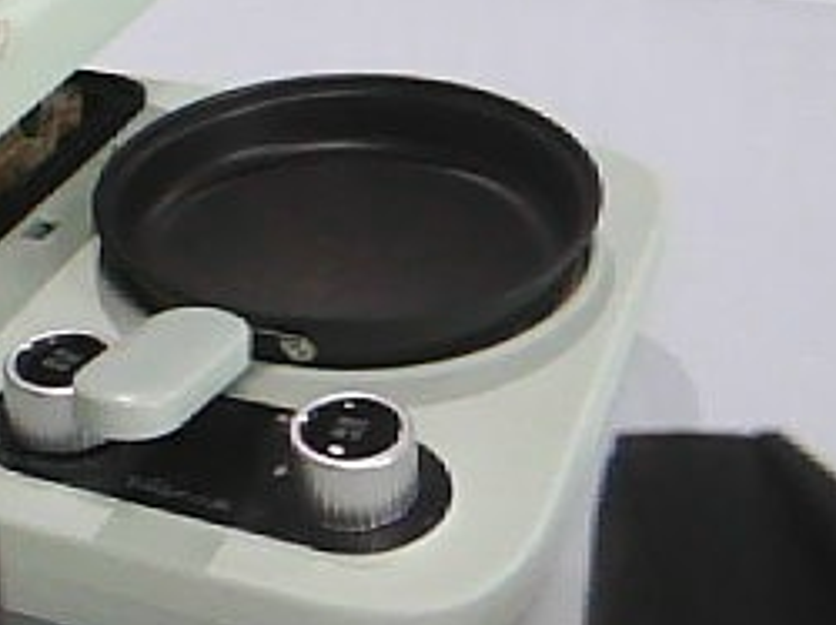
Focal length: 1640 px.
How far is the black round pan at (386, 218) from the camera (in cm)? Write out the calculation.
True size ≈ 15.7 cm
Opposite edges: (95, 220), (596, 220)
Size in the image = 596 - 95 = 501 px
Distance = focal length · true size / size in the image = 1640 · 15.7 / 501 = 51.4 cm
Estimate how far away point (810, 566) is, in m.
0.090
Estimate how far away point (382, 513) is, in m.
0.409
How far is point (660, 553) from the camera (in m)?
0.095
